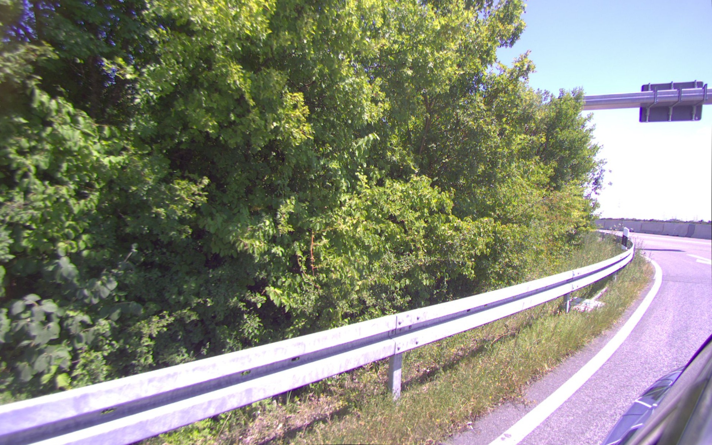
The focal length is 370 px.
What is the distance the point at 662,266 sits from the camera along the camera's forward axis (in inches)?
470

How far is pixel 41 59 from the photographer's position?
1.92 meters

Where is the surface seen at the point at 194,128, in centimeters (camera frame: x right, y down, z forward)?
(-124, -68, 289)

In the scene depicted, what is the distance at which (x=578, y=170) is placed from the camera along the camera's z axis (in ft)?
46.7

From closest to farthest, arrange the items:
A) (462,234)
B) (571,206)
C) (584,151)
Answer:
(462,234), (571,206), (584,151)

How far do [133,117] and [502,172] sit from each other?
5380 millimetres

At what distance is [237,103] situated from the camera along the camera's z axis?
2.61 m

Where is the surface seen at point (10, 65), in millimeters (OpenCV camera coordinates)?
(-2094, -905, 2266)

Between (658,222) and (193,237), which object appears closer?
(193,237)

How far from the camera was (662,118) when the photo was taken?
1985cm

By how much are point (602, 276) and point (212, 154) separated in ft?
25.8

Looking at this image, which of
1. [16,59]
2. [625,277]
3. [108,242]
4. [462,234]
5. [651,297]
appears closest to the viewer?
[16,59]

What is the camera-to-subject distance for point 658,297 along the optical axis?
720cm

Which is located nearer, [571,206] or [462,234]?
[462,234]

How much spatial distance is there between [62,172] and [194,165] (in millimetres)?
1452

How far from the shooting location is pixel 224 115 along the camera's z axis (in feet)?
8.35

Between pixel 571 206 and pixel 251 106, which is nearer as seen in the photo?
pixel 251 106

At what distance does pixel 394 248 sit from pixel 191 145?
2.79 metres

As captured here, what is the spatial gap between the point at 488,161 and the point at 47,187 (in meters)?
5.50

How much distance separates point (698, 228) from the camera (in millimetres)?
32955

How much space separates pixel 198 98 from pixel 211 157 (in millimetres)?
989

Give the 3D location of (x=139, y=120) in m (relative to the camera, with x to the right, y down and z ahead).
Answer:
(-1.51, -0.67, 2.64)

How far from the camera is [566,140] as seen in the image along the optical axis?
13377 millimetres
